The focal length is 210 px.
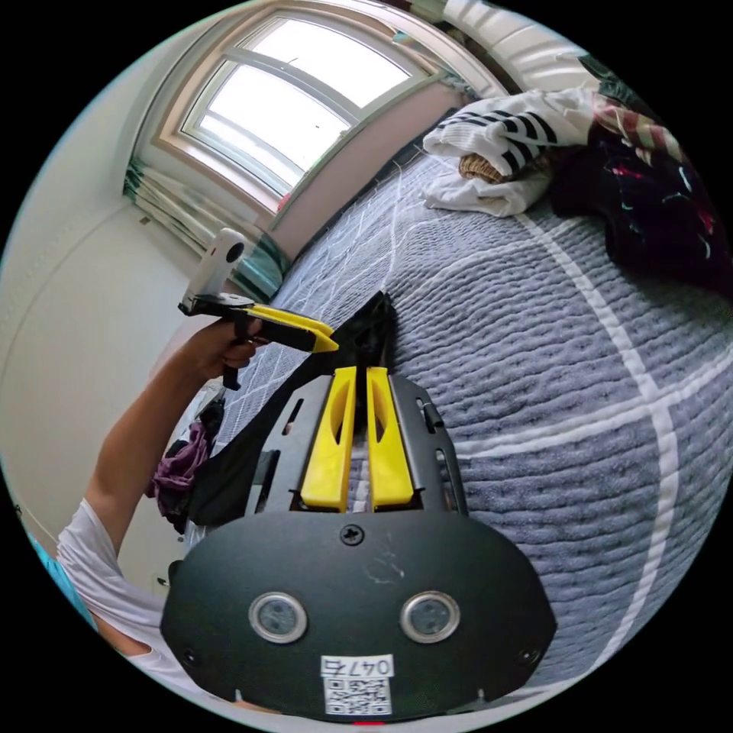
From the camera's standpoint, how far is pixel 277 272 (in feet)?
5.473

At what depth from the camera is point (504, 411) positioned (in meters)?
0.104

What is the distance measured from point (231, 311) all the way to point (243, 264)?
5.752 feet

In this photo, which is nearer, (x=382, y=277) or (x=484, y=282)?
(x=484, y=282)

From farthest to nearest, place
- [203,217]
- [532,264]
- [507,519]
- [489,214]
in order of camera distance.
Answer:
[203,217]
[489,214]
[532,264]
[507,519]

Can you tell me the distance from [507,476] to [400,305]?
18.9 centimetres

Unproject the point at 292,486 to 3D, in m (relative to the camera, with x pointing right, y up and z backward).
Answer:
(-0.023, -0.036, -0.061)

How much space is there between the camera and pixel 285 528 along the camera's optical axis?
4.5cm

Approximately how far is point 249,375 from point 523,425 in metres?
0.826

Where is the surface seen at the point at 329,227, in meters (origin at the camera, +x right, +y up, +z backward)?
(-0.265, 1.099, -1.404)

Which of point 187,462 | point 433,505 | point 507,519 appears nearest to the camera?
point 433,505

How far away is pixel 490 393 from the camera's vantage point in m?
0.115

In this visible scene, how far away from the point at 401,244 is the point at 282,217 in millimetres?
1625

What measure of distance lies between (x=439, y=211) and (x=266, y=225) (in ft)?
5.889

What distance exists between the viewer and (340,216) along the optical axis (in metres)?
1.321

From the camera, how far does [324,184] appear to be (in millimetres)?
1137

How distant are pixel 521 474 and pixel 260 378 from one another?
0.642 metres

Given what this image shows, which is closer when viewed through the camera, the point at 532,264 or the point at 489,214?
the point at 532,264

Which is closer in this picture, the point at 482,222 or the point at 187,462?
the point at 482,222

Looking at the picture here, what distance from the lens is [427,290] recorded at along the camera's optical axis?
0.204 metres

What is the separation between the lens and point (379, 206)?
0.646 meters

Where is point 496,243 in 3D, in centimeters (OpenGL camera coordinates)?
(12.8, 12.5, -16.4)

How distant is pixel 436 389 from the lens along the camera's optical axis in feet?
0.484
